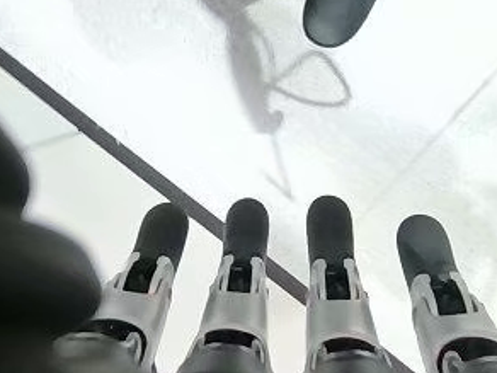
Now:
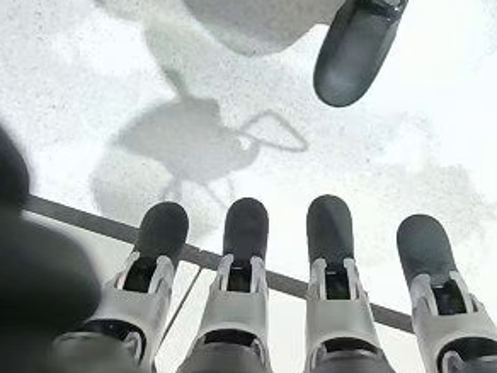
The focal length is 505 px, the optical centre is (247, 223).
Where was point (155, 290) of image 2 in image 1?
on the gripper
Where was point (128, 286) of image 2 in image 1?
on the gripper
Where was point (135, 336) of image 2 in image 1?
on the gripper
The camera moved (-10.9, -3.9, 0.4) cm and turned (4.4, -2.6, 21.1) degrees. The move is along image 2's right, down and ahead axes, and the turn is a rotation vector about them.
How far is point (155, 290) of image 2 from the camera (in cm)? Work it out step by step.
Match in image 1: it moves with the camera, so can't triangulate
Depth by eye ≈ 10.2 cm
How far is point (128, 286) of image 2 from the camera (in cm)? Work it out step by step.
Match in image 1: it moves with the camera, so can't triangulate
Depth by eye ≈ 10.1 cm
